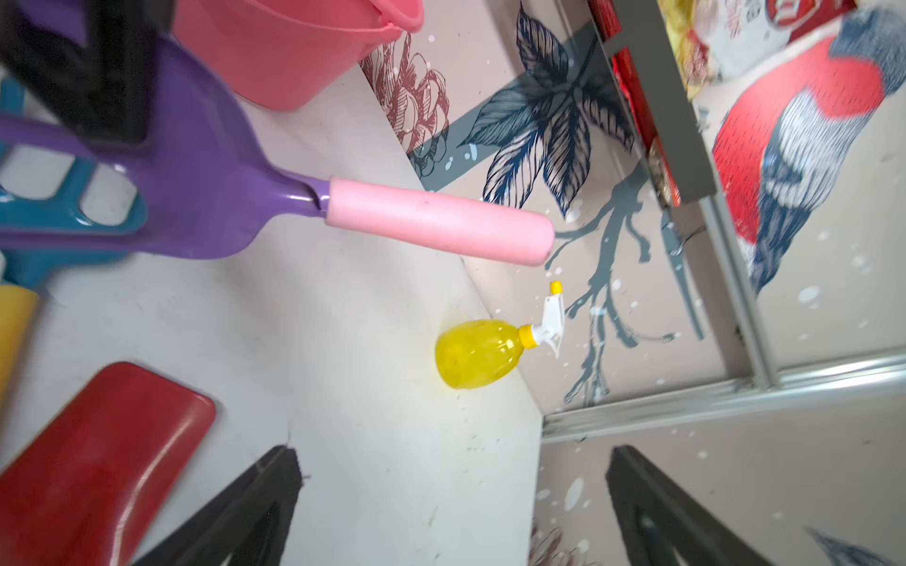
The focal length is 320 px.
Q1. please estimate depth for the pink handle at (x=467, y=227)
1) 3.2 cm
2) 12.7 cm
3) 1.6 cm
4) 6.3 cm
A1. 2

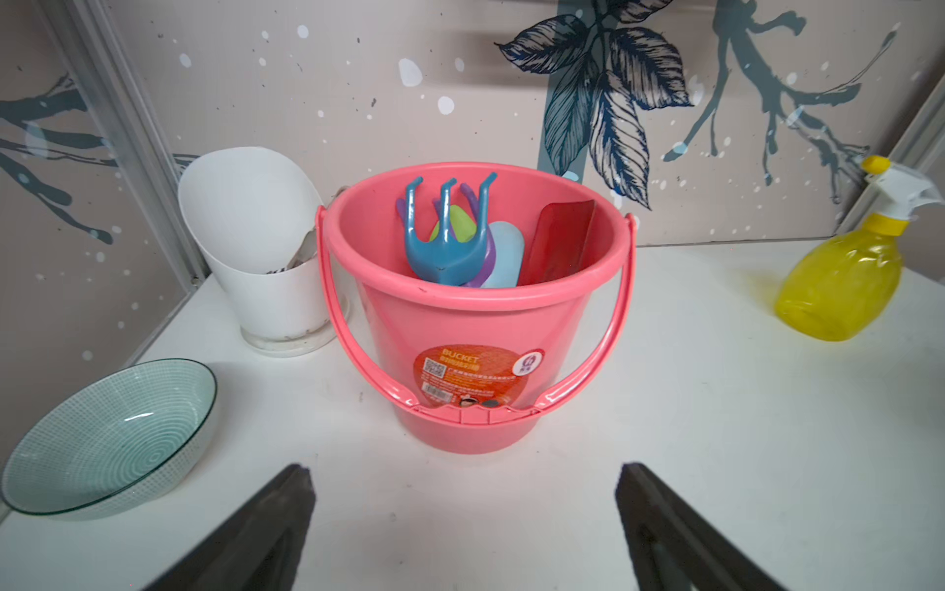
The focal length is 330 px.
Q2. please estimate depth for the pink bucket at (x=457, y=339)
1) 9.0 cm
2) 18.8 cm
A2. 2

